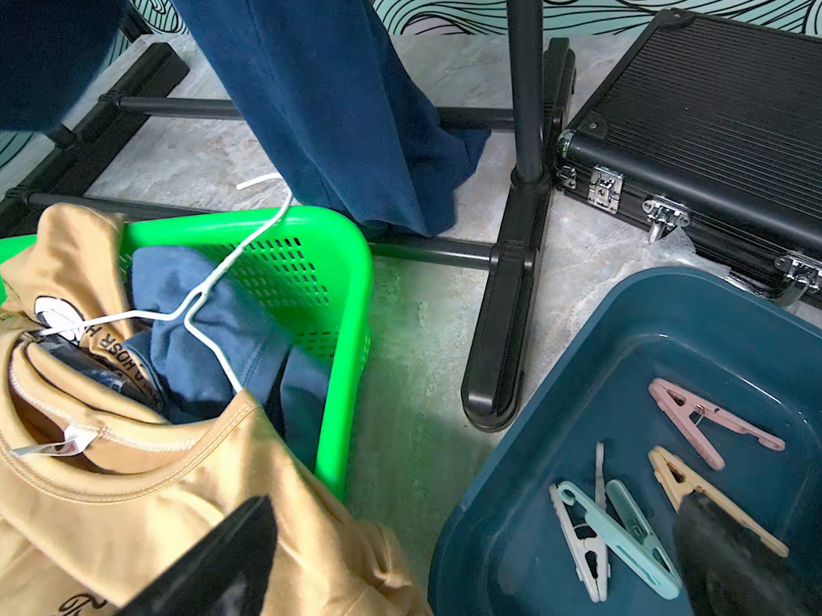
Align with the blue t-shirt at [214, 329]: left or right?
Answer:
left
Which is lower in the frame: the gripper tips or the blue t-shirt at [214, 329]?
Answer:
The gripper tips.
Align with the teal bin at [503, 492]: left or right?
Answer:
right
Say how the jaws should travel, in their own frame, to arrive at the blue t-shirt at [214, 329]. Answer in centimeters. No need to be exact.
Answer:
left: 17, down: 5 and forward: 16
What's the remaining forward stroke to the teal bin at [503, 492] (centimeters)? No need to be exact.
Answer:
11
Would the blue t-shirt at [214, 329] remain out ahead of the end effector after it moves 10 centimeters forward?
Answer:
Yes.
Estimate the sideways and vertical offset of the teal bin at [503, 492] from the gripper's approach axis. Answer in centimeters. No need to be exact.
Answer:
right: 2 and down: 13
